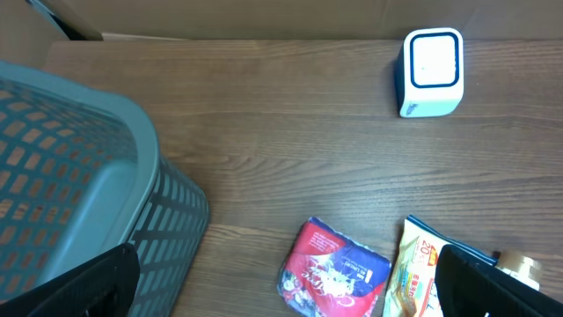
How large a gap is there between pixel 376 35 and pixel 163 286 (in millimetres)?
562

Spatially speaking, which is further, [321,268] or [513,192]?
[513,192]

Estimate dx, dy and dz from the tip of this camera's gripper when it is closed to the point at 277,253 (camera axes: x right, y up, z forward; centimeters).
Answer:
(-0.7, -12.0, 37.4)

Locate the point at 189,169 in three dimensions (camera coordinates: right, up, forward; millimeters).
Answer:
(-172, -19, 531)

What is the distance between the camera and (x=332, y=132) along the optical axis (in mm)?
517

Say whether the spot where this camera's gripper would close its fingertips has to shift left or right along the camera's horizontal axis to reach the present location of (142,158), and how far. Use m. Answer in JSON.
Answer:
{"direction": "left", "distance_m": 0.113}

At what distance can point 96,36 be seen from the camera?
0.722 meters

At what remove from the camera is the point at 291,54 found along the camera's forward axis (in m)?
0.575

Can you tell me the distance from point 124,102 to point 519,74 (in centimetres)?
62.5

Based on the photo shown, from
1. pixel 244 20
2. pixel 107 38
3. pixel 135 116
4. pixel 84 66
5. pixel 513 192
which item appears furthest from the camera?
pixel 107 38

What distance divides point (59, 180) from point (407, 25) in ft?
2.146

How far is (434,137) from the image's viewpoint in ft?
1.612

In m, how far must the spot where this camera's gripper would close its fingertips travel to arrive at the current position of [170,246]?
0.292

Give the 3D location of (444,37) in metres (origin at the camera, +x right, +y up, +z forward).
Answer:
(0.254, 0.191, 0.445)

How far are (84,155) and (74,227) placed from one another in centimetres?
13.1

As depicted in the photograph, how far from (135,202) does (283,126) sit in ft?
1.131

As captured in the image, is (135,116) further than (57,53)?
No

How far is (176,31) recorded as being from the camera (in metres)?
0.638

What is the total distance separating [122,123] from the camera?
26.1 cm

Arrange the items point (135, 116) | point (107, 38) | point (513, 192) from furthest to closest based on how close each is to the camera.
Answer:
point (107, 38)
point (513, 192)
point (135, 116)

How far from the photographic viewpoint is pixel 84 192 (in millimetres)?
496

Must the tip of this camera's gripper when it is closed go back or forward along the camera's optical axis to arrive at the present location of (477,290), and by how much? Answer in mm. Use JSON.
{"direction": "back", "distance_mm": 24}

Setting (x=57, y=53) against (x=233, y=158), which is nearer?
(x=233, y=158)

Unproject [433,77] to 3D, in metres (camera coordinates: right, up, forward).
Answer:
(0.238, 0.130, 0.449)

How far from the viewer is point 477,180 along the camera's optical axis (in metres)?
0.462

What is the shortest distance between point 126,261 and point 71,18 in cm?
82.5

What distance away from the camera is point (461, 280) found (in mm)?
77
